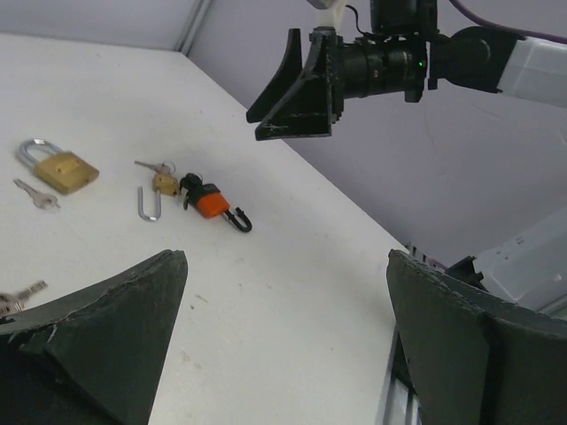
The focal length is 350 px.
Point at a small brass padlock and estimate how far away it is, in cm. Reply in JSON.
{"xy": [166, 183], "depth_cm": 43.9}
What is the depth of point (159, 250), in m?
0.376
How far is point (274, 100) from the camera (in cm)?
43.2
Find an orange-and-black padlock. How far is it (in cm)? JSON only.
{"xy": [205, 198], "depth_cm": 44.9}
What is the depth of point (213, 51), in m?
0.830
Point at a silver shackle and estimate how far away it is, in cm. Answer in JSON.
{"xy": [34, 143], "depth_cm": 37.8}
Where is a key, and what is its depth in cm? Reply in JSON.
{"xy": [46, 201], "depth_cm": 33.6}
